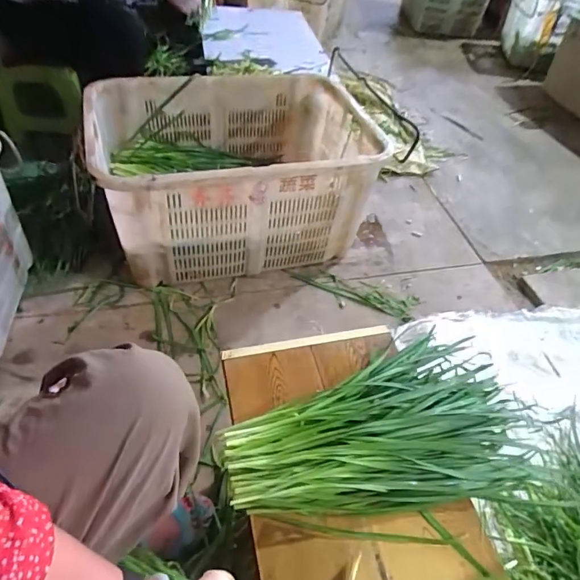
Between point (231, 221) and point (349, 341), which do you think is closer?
point (349, 341)

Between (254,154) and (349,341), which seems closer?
(349,341)

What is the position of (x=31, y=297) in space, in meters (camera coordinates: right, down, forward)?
(-0.638, 0.018, 1.091)

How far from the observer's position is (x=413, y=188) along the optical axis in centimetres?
166.1

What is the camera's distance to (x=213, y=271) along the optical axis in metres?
1.16

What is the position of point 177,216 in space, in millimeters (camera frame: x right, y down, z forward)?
(-245, -159, 961)

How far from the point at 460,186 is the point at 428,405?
4.182 ft

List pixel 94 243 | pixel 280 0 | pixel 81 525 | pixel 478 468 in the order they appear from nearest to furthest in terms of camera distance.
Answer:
pixel 81 525 < pixel 478 468 < pixel 94 243 < pixel 280 0

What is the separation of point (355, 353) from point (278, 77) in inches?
35.66

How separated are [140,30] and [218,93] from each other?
34.4 centimetres

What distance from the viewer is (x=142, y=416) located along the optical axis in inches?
15.96

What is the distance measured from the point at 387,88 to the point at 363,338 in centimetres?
190.4

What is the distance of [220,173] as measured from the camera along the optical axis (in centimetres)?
89.5

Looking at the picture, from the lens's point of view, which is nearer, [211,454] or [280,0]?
[211,454]

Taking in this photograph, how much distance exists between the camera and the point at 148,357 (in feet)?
1.46

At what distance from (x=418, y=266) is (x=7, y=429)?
1148mm

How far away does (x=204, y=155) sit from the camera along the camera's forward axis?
1.30m

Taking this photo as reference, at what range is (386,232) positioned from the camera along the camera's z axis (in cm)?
144.8

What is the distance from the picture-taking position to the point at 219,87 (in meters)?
1.25

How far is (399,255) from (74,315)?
0.92 m

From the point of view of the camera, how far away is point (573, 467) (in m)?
0.92

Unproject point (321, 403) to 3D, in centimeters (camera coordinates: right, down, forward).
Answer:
(4.7, 16.9, 65.8)

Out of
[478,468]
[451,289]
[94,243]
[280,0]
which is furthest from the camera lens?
[280,0]
